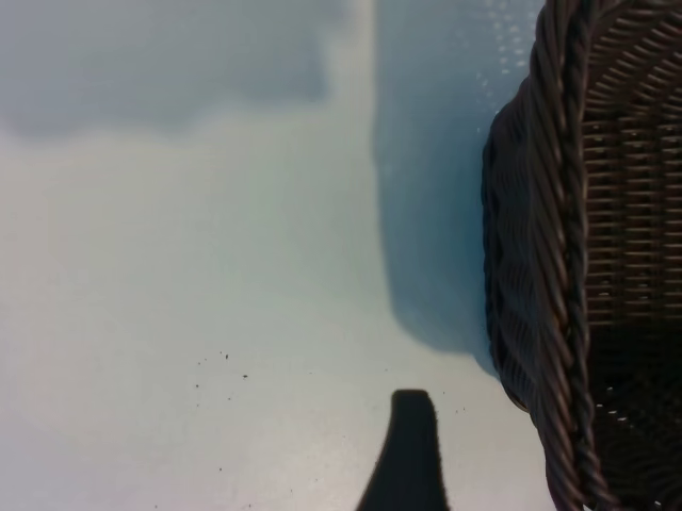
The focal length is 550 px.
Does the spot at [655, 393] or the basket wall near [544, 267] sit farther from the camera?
the spot at [655, 393]
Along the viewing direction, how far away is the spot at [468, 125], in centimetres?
29.6cm
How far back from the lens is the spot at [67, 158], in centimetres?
26.3cm
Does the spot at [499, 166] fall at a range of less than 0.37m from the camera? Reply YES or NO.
YES
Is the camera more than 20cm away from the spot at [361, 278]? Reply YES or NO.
YES
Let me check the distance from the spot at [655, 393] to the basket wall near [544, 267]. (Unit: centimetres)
16.6cm
